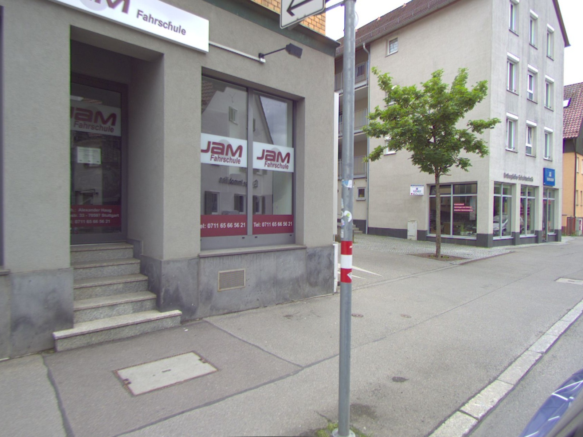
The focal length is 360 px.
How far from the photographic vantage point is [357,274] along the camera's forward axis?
863 centimetres

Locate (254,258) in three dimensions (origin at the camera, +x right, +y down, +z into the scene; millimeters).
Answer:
(-547, 557, 5304)

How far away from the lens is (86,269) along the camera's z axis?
4381mm

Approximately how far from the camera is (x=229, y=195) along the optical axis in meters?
6.15

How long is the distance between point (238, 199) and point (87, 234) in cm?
361

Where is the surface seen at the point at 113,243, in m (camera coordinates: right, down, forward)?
(-2.58, 0.34, 5.12)

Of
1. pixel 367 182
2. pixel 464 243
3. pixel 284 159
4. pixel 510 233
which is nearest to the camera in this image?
pixel 284 159

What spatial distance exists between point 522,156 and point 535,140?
7.46ft

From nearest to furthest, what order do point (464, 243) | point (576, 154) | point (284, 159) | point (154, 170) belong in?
1. point (154, 170)
2. point (284, 159)
3. point (464, 243)
4. point (576, 154)

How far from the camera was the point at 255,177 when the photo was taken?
5489mm

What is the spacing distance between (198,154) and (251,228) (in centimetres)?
144

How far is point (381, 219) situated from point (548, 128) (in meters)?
10.2

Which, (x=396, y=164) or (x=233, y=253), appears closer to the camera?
(x=233, y=253)

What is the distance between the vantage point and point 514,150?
1764 centimetres

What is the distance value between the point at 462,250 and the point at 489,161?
15.3 ft

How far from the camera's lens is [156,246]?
179 inches

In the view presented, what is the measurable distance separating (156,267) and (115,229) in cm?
120

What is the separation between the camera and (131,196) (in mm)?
5234

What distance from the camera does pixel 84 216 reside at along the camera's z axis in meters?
4.89

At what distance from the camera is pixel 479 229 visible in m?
16.5

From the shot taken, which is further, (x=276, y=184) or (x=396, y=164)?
(x=396, y=164)

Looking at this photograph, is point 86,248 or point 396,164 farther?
point 396,164

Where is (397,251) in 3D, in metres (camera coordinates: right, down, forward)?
(3.72, 1.13, 12.98)
